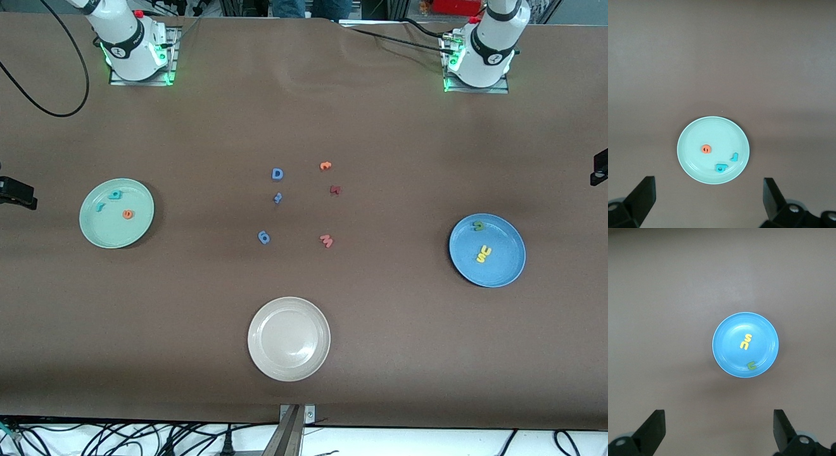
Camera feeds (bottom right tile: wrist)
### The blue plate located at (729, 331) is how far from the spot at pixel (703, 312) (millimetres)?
~97 millimetres

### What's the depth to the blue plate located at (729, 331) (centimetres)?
~55.9 centimetres

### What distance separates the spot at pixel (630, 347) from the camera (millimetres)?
~582 millimetres

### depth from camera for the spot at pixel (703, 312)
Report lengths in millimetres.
~562 millimetres

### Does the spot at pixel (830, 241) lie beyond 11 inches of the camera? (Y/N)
Y

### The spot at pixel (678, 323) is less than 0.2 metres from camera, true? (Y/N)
N

